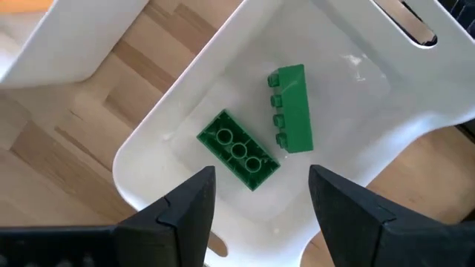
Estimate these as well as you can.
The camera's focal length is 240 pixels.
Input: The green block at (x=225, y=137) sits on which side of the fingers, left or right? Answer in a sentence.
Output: To bring the tool in line with the green block at (x=225, y=137), nudge it left.
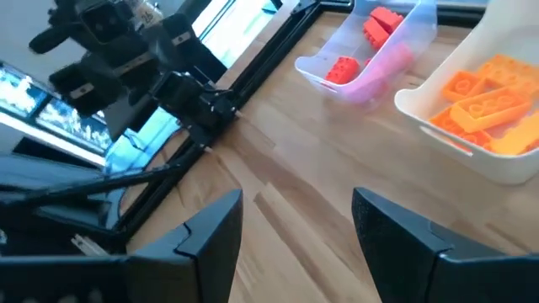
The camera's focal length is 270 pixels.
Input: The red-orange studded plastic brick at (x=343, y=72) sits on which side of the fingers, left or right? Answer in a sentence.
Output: To bring the tool in line with the red-orange studded plastic brick at (x=343, y=72), nudge it right.
